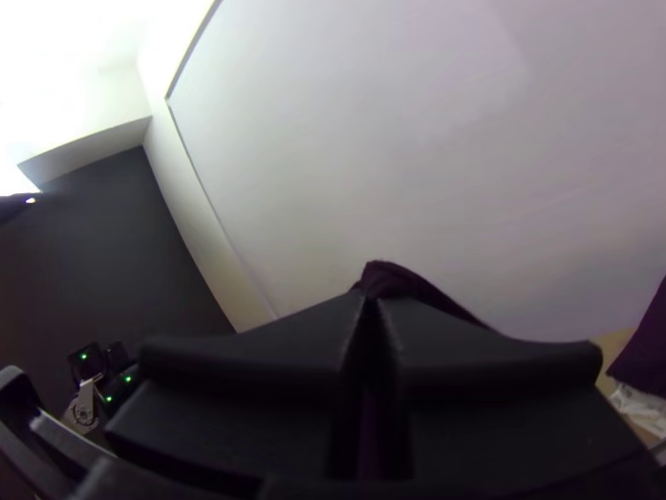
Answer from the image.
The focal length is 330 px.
Question: how much farther is point x=271, y=109 compared to point x=590, y=297
Answer in m.
Answer: 0.344 meters.

Question: How much greater is the camera distance to point x=470, y=186 than to point x=608, y=80? Answer in m.
Answer: 0.271 meters.

Question: What's the z-distance of point x=183, y=258 from the camera? Answer in m.
Answer: 1.809 meters.

Question: Camera distance of point x=595, y=283? Answer in m.
Answer: 0.521 meters.

Question: Estimate depth: point x=457, y=239. Answer in m.
Answer: 0.698 meters.

Question: how far is point x=470, y=186 from point x=457, y=239 in real life
Answer in m.
Answer: 0.131 meters.

Question: Please give distance of point x=271, y=109 from point x=595, y=283. Answer in m.
Answer: 0.949 meters.

